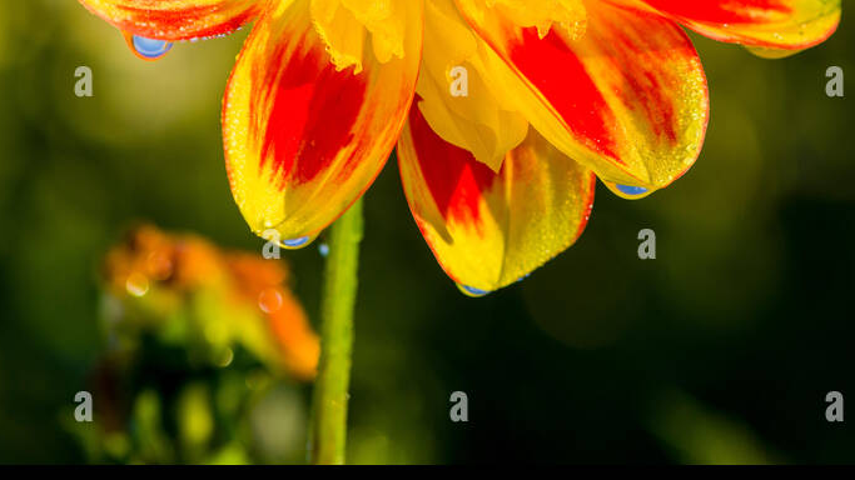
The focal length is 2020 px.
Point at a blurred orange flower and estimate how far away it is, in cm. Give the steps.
Position in the image: (209, 298)
Edge pixels: (107, 255), (321, 344)
Apparent size = √((321 − 107)² + (344 − 255)²) = 232 px
Real size ≈ 2.7 cm
Distance = focal length × real size / apparent size = 2020 × 2.7 / 232 = 23.5 cm
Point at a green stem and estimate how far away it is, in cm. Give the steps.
Position in the image: (337, 343)
Edge pixels: (323, 463), (356, 199)
Apparent size = √((356 − 323)² + (463 − 199)²) = 266 px
Real size ≈ 2.8 cm
Distance = focal length × real size / apparent size = 2020 × 2.8 / 266 = 21.3 cm
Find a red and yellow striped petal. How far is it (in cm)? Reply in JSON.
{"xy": [322, 93], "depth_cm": 20.9}
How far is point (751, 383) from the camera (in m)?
0.288
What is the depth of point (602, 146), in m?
0.212
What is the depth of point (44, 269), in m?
0.290
